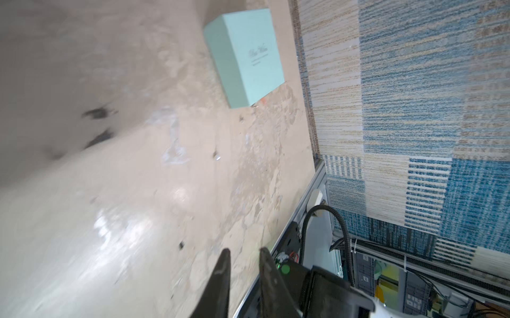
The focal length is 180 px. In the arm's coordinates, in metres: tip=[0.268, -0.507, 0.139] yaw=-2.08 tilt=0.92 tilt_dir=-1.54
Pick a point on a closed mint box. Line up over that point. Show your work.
Closed mint box: at (249, 54)
Spot straight below the gripper: (157, 206)
Error right in the image ≈ 0.088 m
Error up in the image ≈ 0.151 m
Image right, in the arm's axes = (cos(yaw), sin(yaw)) = (cos(-2.08), sin(-2.08)) = (-0.487, -0.873)
Image up, in the arm's axes = (-sin(yaw), cos(yaw)) = (0.873, -0.487)
Move = error right × image right + error up × image up = 0.088 × (-0.487, -0.873) + 0.151 × (0.873, -0.487) = (0.089, -0.150) m
New position = tip + move = (0.268, -0.507) + (0.089, -0.150) = (0.357, -0.657) m
Length of the move = √(0.089² + (-0.150)²) = 0.174 m
Lined up before moving (within 0.02 m)? 0.174 ≥ 0.02, so no
